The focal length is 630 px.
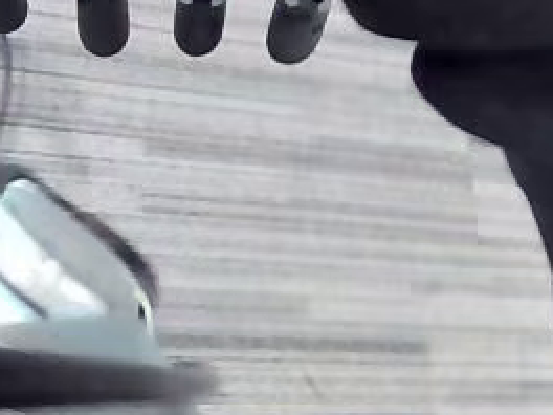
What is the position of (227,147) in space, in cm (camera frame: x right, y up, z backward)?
(-4.8, 5.8, -60.3)

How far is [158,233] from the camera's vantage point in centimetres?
57.0

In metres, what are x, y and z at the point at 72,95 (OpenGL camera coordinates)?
(-0.182, 0.099, -0.544)

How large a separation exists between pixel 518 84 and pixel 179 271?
0.522 m

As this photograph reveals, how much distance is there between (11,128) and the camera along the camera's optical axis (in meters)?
0.521

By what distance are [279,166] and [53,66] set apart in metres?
0.234

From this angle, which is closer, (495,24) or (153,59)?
(495,24)

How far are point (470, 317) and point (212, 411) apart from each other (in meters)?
0.291

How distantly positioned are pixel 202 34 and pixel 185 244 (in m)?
0.396

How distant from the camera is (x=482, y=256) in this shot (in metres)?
0.717

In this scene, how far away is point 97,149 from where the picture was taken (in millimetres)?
551

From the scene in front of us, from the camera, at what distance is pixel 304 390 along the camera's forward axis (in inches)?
24.40

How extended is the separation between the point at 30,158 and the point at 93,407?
0.328 meters

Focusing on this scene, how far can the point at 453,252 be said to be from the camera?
701 mm

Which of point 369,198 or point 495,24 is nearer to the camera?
point 495,24

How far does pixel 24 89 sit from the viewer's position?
52.7 centimetres

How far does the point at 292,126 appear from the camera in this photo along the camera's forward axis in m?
0.634

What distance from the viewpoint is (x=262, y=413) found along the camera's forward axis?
60.2 centimetres

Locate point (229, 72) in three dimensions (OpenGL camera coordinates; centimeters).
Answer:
(-4.7, 13.3, -60.9)

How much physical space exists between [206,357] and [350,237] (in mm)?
184

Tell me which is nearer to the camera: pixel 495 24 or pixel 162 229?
pixel 495 24
